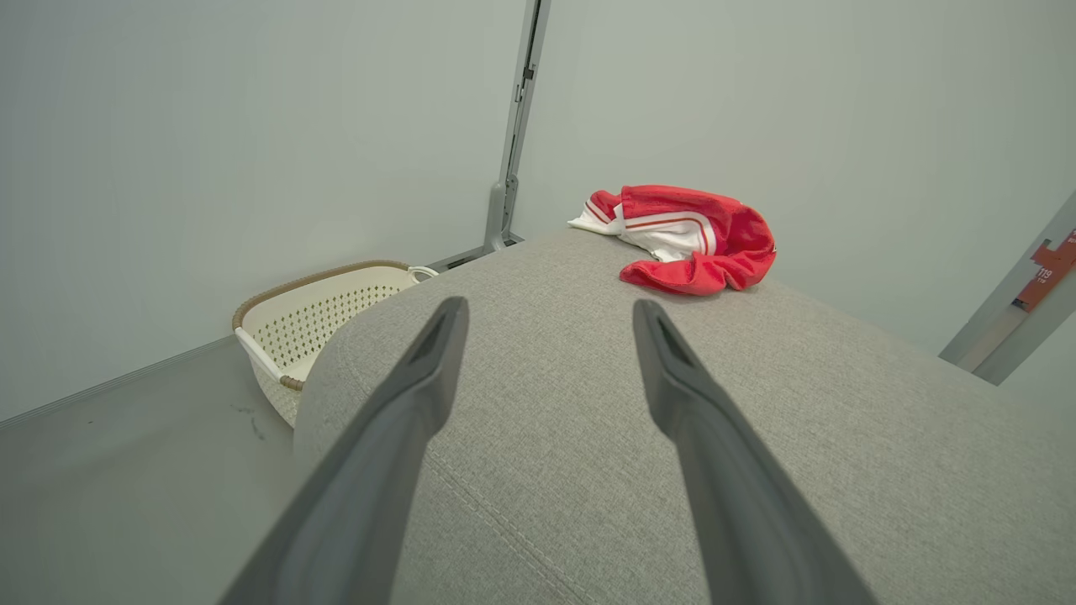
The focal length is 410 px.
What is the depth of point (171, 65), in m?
0.42
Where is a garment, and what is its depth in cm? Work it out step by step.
Location: (704, 234)
Opposite edges: (569, 223), (775, 255)
Size in the image = √((775 − 569)² + (255 − 223)²) = 208 px
Physical size ≈ 25.8 cm
Depth = focal length × physical size ÷ size in the image = 410 × 25.8 ÷ 208 = 50.9 cm
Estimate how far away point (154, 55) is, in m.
0.41
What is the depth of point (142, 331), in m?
0.52
